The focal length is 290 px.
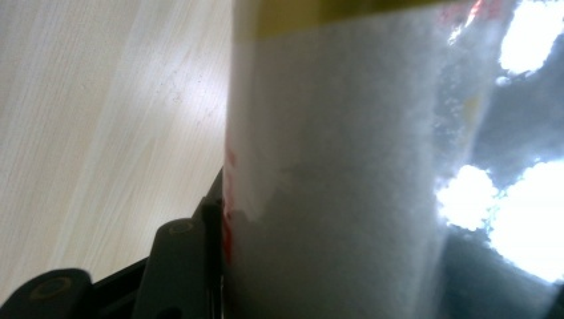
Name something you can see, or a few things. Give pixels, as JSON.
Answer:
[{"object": "white-filled bag", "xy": [333, 185]}]

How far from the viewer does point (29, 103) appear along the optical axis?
0.516 ft

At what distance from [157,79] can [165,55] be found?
0.071 feet

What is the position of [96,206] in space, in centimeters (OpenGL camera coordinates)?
(-15.1, -3.9, -23.5)

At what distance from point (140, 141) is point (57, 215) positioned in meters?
0.084

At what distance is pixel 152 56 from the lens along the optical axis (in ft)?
0.759

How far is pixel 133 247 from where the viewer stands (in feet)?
1.016

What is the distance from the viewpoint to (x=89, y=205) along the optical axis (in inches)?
8.93

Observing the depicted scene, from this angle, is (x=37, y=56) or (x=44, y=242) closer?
(x=37, y=56)

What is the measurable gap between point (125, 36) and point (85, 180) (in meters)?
0.109

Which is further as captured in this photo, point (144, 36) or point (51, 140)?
point (144, 36)

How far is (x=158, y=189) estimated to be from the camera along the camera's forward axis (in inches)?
12.35

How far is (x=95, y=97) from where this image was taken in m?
0.195

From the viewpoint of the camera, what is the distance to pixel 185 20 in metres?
0.254

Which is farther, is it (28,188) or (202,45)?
(202,45)

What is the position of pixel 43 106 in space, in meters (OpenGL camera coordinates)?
(-0.137, 0.030, -0.165)

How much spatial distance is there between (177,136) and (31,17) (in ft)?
0.572

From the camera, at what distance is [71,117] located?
184 mm
